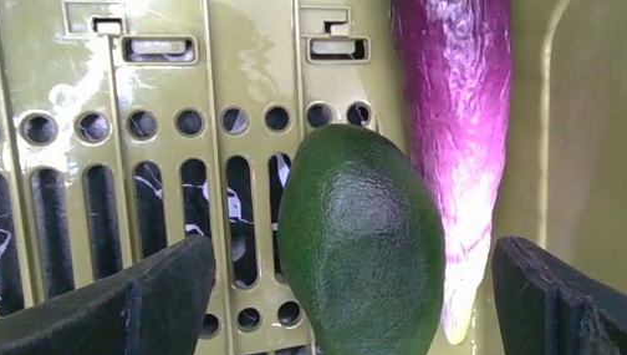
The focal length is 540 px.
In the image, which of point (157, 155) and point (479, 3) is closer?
point (479, 3)

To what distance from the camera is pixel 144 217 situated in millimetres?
203

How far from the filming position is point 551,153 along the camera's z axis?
0.186 metres

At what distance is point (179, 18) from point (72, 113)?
4.8 centimetres

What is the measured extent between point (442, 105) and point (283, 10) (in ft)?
0.221

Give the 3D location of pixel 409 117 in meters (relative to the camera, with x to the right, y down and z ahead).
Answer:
(0.036, -0.022, 0.197)

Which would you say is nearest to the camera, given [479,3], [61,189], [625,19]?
[625,19]

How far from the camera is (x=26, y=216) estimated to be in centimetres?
19.2

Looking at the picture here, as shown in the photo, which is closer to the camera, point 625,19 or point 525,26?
point 625,19

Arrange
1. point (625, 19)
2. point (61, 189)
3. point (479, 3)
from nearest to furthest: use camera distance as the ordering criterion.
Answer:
point (625, 19), point (479, 3), point (61, 189)

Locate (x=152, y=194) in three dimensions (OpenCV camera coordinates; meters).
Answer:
(-0.057, 0.006, 0.202)

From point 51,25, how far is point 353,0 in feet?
0.335

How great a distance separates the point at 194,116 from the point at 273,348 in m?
0.094

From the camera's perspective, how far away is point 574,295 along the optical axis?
90mm

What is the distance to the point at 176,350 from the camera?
125mm

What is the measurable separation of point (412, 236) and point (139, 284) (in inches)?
3.35

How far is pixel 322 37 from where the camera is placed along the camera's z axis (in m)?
0.202

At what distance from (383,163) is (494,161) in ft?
0.162

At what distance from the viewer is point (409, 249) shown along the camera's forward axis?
0.538ft

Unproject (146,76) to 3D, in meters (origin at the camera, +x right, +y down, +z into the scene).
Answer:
(-0.056, -0.034, 0.193)

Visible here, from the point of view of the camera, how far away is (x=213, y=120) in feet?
0.648

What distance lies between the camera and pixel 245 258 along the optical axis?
0.696 feet

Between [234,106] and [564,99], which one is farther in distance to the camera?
[234,106]
